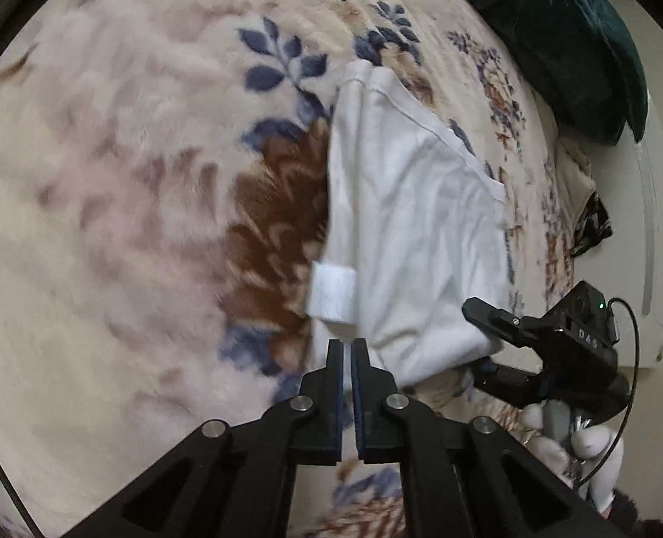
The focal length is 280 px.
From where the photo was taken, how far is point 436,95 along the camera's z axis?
225mm

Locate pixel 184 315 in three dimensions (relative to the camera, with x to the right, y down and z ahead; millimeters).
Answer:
(-73, 23, 120)

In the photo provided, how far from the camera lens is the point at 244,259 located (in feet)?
0.453

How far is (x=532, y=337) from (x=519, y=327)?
0.040 ft

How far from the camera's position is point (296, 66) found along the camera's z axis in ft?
0.472

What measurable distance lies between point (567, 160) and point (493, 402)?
0.687 metres

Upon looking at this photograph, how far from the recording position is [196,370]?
12.3 centimetres

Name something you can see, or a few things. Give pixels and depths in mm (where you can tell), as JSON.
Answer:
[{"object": "small white garment", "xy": [414, 237]}, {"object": "white label", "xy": [334, 296], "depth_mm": 147}, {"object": "dark teal cushion", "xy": [570, 40]}, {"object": "floral blanket", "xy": [125, 191], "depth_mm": 100}]

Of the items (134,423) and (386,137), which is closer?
(134,423)

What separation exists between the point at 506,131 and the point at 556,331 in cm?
34.8

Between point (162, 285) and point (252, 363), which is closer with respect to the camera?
point (162, 285)

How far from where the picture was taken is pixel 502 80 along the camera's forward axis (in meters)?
0.321

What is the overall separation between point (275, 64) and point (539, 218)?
0.520 meters

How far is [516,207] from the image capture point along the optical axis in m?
0.336

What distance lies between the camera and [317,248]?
6.43 inches

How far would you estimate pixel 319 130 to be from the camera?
0.520 ft

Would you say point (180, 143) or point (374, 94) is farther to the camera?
point (374, 94)

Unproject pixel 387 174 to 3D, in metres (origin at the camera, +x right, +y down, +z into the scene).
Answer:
(0.034, -0.057, 0.156)
